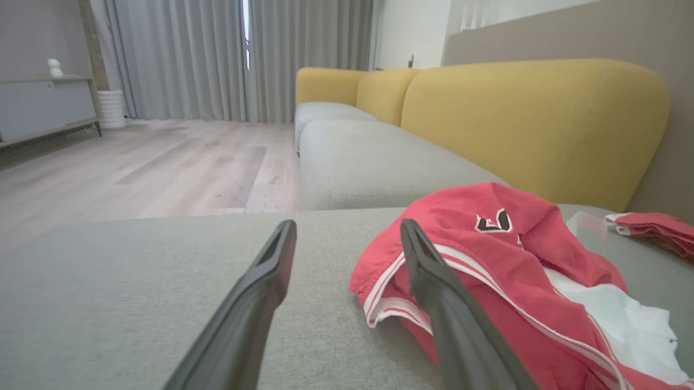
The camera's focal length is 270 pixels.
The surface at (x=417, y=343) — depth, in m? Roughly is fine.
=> About 0.2 meters.
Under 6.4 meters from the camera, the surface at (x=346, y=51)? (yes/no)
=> Yes.
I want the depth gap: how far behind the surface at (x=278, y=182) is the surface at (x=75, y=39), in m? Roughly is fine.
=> About 0.7 meters.
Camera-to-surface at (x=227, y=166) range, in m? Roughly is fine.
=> About 1.8 meters.
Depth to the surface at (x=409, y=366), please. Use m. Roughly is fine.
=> About 0.2 meters.
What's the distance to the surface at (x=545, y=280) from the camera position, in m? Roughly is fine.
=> About 0.2 meters.
